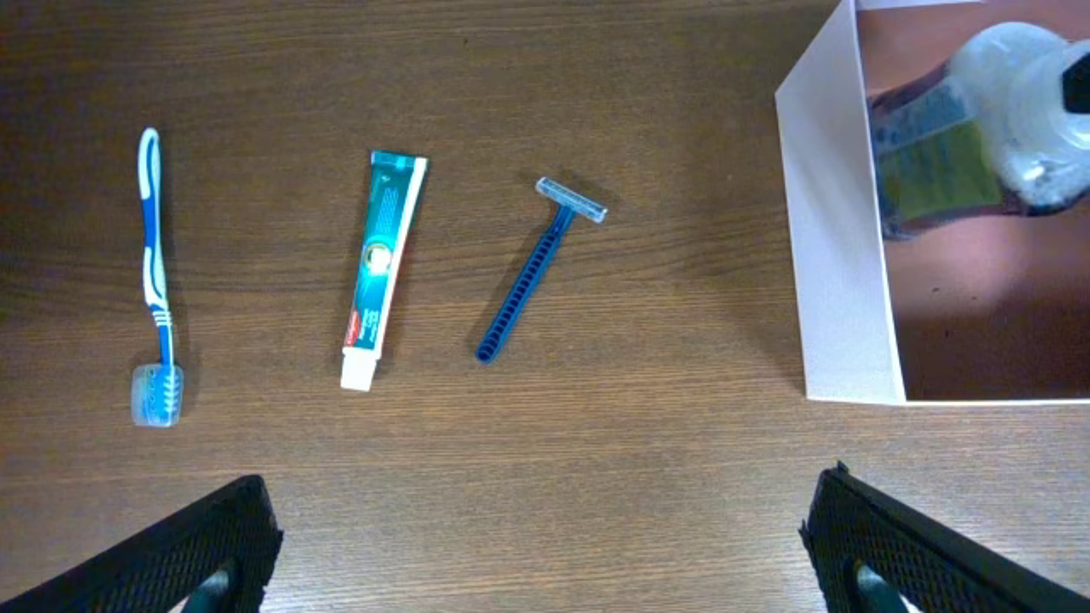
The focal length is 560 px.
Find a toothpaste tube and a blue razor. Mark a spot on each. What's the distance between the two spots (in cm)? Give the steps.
Toothpaste tube: at (399, 169), depth ≈ 34.0 cm
Blue razor: at (573, 203), depth ≈ 32.5 cm
Gap in the image plane ≈ 10.9 cm
Depth gap = 34.0 − 32.5 = 1.5 cm
Distance = √(gap in the image plane² + depth gap²) = √(10.9² + 1.5²) = 11.0 cm
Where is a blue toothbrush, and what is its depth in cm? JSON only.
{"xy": [157, 377], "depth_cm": 32.2}
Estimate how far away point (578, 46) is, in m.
0.356
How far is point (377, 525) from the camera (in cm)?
31.7
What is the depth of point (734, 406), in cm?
31.8
